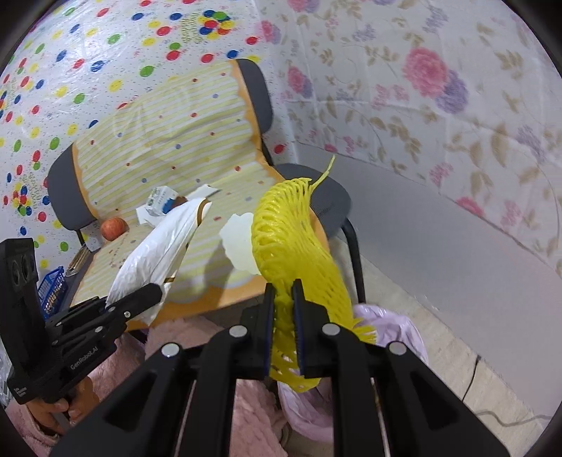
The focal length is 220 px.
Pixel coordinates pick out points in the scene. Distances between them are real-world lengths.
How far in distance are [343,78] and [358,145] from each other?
20.5 centimetres

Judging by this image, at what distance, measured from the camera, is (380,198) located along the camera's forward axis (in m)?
0.588

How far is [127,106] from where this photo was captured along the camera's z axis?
406 mm

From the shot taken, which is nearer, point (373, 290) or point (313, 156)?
point (373, 290)

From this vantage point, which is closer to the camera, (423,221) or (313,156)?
(423,221)

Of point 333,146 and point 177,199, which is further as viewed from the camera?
point 333,146

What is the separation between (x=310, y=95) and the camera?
2.005 feet

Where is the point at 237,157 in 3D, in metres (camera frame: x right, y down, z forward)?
(-0.120, -0.223, 0.576)

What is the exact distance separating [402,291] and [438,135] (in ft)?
1.751

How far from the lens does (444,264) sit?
0.450m

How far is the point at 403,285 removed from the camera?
2.148 ft

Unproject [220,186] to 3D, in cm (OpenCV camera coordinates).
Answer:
(-16.0, -13.3, 55.0)

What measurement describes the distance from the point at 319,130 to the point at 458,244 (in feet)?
1.856

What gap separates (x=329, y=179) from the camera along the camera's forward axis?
40.6 cm

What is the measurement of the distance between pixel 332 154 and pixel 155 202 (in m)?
0.574

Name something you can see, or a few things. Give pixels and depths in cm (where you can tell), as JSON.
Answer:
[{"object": "cable", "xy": [508, 425]}, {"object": "blue basket", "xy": [52, 291]}, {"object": "chair", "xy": [266, 105], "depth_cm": 51.3}, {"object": "yellow foam fruit net", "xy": [291, 242]}, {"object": "lilac bin bag", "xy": [386, 337], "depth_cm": 36.1}]

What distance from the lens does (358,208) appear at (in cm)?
71.6

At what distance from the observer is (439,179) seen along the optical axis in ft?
1.220
